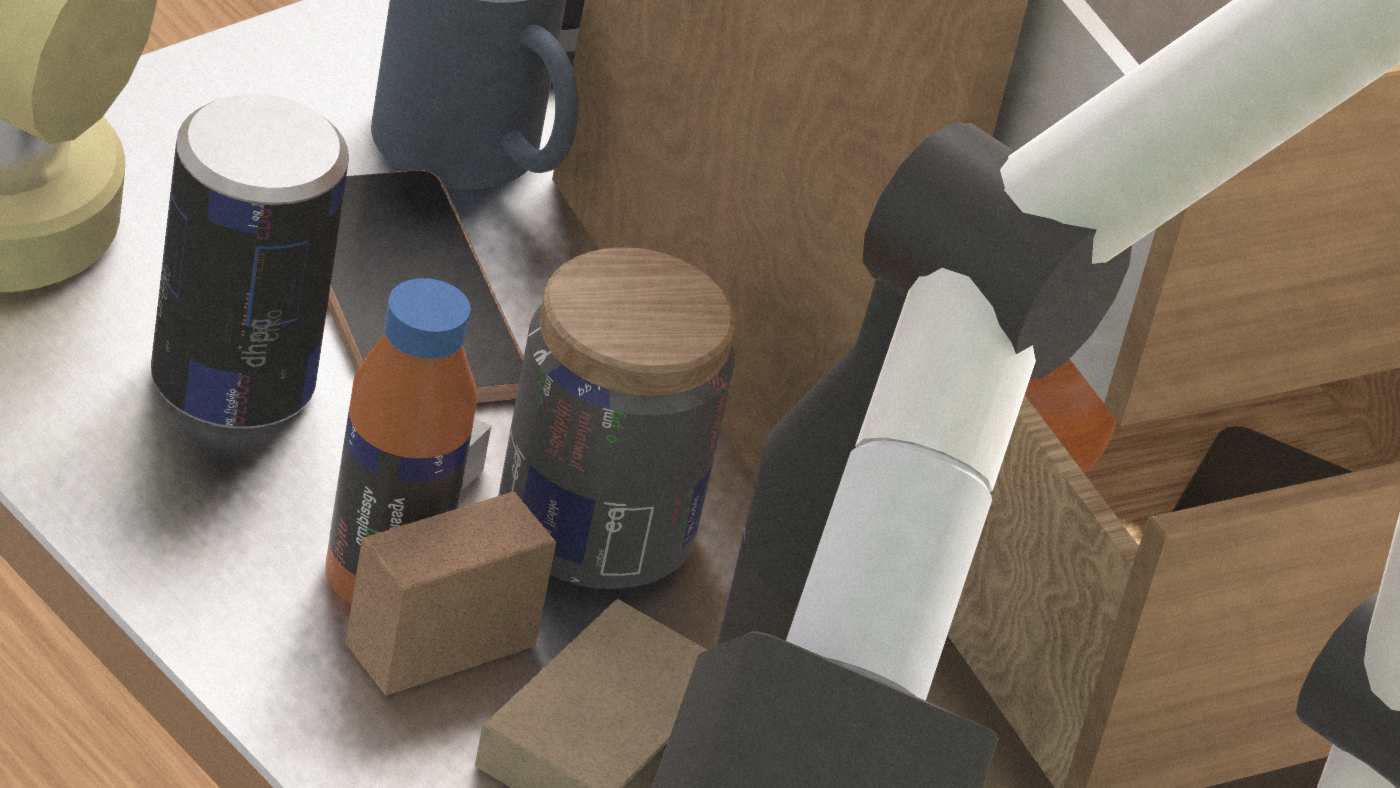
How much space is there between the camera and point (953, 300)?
49.91 inches

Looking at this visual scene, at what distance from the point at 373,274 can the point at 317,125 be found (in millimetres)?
130

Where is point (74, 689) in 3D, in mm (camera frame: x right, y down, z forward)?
(-373, 176, 2649)

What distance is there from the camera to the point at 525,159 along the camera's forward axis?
1871mm

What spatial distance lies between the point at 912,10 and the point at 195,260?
300 mm

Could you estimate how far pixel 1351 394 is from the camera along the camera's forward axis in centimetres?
184.0

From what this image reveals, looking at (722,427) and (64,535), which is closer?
(64,535)

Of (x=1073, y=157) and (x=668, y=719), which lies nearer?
(x=1073, y=157)

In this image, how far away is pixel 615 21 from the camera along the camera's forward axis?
1.824m

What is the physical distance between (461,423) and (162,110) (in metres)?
0.327

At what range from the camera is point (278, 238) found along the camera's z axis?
1687mm

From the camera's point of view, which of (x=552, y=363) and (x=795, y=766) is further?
(x=552, y=363)

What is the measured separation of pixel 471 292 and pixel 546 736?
0.269 meters

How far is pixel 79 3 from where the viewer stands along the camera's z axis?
1.717m

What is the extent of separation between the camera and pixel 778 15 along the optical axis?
5.563ft

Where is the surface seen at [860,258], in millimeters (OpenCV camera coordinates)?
(60, -51, 1671)

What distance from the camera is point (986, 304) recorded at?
4.155ft
